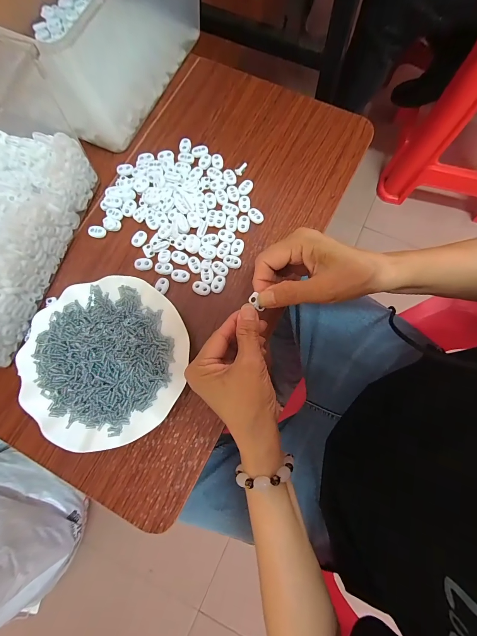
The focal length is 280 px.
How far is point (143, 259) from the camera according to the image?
14.33 inches

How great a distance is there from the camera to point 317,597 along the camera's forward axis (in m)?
0.220

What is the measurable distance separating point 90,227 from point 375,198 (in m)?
0.907

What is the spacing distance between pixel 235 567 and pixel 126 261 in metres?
1.024

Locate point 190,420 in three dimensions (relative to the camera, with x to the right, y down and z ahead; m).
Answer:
(-0.054, 0.116, 0.317)

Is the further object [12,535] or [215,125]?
[12,535]

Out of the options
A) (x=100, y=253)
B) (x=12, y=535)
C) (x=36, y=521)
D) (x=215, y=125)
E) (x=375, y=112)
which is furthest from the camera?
(x=375, y=112)

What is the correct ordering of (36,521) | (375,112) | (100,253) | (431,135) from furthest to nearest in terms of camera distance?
(375,112), (431,135), (36,521), (100,253)

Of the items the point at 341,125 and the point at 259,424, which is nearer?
the point at 259,424

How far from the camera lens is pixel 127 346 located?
322 mm

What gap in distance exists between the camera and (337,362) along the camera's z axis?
1.441 feet

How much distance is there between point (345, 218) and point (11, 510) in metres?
1.123

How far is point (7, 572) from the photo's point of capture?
459 millimetres

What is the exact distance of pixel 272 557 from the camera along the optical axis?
0.222 meters

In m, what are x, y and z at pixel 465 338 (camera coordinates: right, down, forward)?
(0.328, 0.030, 0.398)

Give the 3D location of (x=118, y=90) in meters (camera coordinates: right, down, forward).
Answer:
(-0.163, -0.310, 0.411)

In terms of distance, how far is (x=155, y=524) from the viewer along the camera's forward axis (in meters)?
0.288

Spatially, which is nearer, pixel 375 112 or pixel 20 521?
pixel 20 521

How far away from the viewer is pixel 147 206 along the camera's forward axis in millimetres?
381

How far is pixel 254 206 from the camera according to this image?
379 millimetres

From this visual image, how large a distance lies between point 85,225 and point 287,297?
296 millimetres

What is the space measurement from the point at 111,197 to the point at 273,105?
26.4 cm

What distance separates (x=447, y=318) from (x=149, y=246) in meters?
0.421
